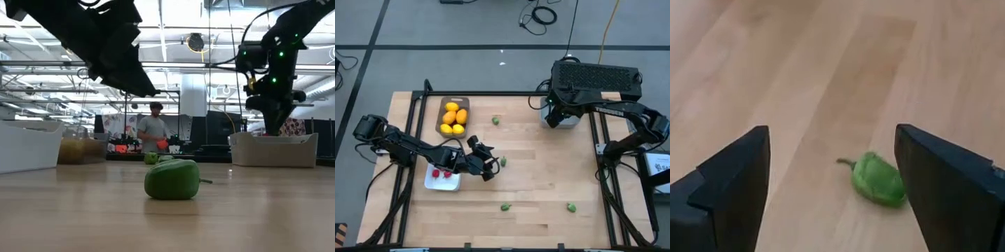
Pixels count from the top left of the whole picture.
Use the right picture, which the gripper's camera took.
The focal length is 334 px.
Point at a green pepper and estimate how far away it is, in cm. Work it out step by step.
Position in the image: (877, 180)
Opposite edges: (860, 195), (885, 161)
Apparent size = sqrt((885 - 860)^2 + (195 - 161)^2) = 42 px
Real size: about 2.6 cm
Distance = focal length * real size / apparent size = 334 * 2.6 / 42 = 20.7 cm
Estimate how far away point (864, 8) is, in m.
0.32
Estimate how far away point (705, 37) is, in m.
0.33
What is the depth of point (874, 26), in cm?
30.4
